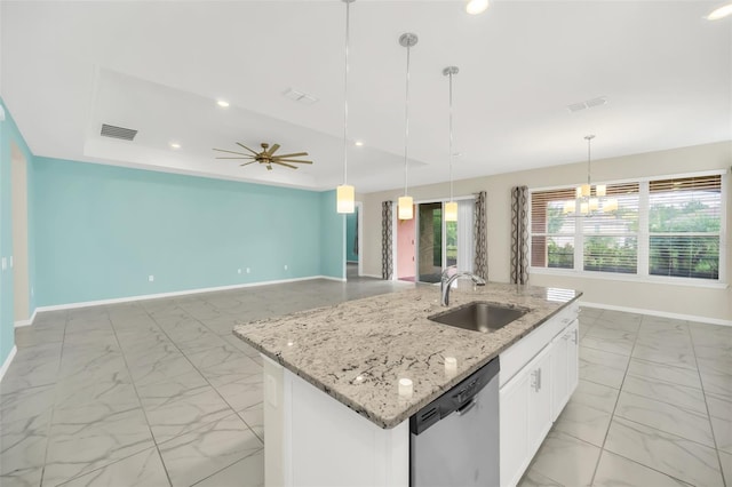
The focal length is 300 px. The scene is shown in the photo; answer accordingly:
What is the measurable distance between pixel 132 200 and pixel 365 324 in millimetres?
6139

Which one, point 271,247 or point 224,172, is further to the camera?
point 271,247

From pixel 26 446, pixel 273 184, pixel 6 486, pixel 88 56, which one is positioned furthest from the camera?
pixel 273 184

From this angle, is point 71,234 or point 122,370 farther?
point 71,234

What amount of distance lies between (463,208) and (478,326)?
5.47m

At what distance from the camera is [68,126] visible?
354 cm

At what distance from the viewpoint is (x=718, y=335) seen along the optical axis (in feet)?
12.6

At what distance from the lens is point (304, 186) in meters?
7.71

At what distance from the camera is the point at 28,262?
4.25 metres

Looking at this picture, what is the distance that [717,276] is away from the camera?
436 centimetres

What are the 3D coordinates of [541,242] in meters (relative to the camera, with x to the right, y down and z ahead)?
(3.54, -0.01, 6.04)

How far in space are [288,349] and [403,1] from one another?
1.99 meters

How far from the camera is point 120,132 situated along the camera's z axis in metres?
4.40

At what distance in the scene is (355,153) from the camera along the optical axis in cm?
544

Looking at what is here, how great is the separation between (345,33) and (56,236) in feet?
19.5

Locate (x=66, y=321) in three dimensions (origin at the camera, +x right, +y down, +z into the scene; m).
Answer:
(-4.32, 1.13, 4.33)

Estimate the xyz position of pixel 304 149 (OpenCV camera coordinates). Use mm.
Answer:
(-1086, -1675, 5324)

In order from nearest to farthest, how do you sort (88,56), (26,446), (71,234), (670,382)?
(26,446) < (88,56) < (670,382) < (71,234)

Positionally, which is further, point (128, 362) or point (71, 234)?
point (71, 234)

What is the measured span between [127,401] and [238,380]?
79 centimetres

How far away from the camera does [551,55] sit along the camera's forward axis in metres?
2.24

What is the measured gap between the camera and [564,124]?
357 cm

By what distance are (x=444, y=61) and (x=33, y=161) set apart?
633 cm
